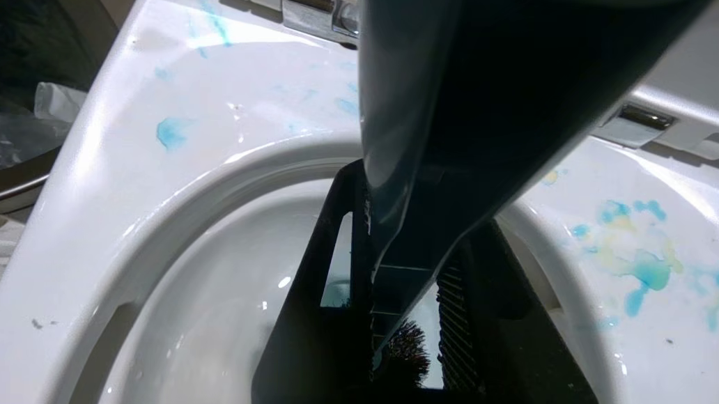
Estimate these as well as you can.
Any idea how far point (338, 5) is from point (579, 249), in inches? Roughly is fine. about 8 inches
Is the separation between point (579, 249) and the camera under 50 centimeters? yes
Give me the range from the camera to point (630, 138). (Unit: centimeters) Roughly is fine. about 27 centimeters
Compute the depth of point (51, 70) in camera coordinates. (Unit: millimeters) about 508 millimeters
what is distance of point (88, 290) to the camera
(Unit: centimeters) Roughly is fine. about 22 centimeters
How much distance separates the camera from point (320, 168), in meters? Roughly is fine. about 0.29 meters
